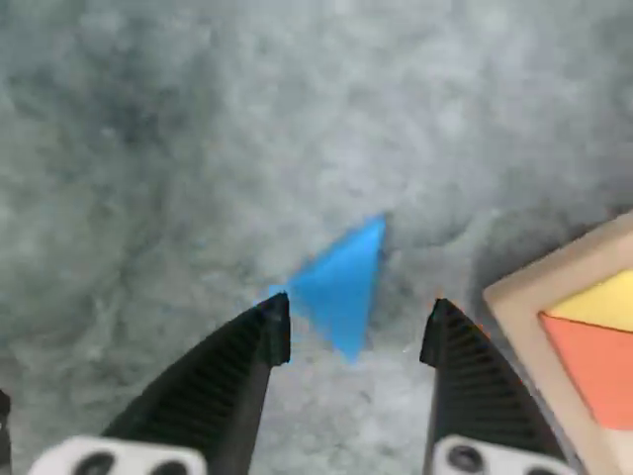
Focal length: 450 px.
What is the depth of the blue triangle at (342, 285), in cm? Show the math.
True size: about 3.7 cm
Edge pixels: (312, 322), (384, 236)
Size in pixels = sqrt((384 - 312)^2 + (322 - 236)^2) = 112 px
Distance from the camera = focal length * true size / size in pixels = 450 * 3.7 / 112 = 14.9 cm
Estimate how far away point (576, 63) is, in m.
0.122
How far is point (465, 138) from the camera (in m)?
0.130
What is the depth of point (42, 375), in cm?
16.1
